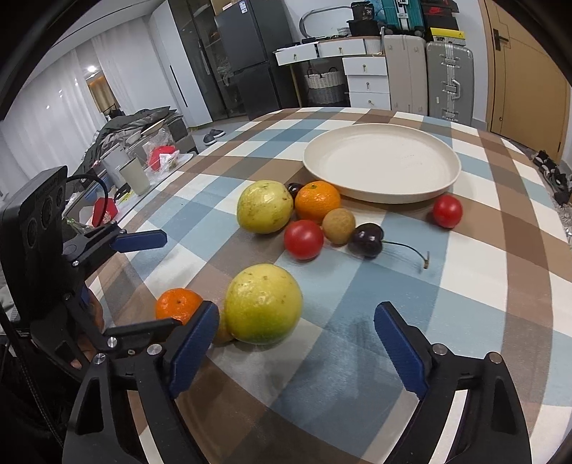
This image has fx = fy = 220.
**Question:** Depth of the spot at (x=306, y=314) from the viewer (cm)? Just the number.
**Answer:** 14.9

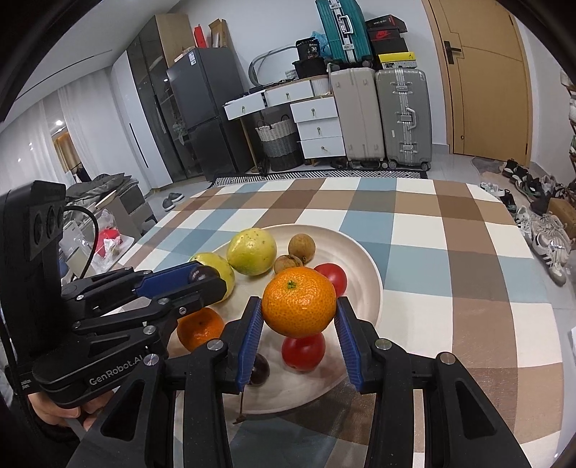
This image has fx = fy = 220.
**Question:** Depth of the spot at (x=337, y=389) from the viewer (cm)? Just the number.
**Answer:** 12.8

